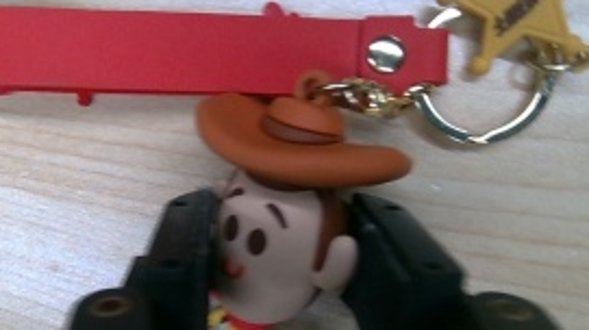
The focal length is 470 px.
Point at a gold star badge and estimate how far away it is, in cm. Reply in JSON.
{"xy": [514, 1], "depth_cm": 9.5}
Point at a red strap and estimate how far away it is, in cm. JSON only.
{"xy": [38, 48], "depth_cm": 9.7}
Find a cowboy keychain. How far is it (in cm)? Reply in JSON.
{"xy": [287, 248], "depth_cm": 8.0}
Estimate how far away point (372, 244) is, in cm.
7.9
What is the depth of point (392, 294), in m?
0.073
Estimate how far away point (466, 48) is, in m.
0.102
